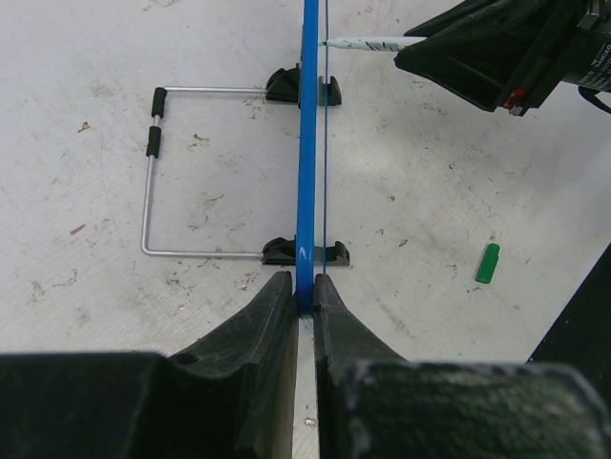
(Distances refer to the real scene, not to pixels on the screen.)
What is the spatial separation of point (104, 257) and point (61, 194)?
0.064m

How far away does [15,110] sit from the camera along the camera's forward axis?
0.353 metres

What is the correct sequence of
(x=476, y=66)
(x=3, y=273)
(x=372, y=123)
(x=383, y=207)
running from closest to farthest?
(x=476, y=66)
(x=3, y=273)
(x=383, y=207)
(x=372, y=123)

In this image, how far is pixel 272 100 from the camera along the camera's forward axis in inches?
15.86

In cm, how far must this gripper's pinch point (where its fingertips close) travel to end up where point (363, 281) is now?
22.2

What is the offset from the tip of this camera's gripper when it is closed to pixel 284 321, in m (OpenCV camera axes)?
(-0.004, 0.003, -0.050)

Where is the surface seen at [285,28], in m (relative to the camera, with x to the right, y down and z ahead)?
(-0.020, -0.210, 0.433)

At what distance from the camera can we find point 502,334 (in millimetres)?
372

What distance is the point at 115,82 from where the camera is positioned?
0.378 meters

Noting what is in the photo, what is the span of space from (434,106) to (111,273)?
13.90 inches

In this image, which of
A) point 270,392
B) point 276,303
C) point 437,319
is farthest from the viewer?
point 437,319

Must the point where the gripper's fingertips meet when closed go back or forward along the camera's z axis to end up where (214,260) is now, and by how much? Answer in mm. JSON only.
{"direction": "forward", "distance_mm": 195}

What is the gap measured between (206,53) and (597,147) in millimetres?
445

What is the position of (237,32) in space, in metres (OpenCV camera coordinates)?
(-0.069, -0.199, 0.421)

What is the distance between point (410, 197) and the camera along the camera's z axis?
1.307ft

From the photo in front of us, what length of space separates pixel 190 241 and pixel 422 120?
26.4 cm

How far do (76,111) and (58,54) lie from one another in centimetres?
6.2

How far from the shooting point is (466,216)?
40.4 cm

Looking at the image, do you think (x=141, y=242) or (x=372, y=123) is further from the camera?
(x=372, y=123)

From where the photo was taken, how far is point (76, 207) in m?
0.338

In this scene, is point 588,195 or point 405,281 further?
point 588,195

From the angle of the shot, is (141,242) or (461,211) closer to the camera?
(141,242)

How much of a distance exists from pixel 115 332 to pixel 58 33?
0.278 metres

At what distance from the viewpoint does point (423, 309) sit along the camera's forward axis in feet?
1.199

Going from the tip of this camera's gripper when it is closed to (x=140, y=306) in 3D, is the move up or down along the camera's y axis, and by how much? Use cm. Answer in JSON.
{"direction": "down", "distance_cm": 4.1}

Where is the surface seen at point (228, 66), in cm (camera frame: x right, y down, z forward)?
(-7.4, -15.8, 40.6)

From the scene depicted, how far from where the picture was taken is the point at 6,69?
36.3 cm
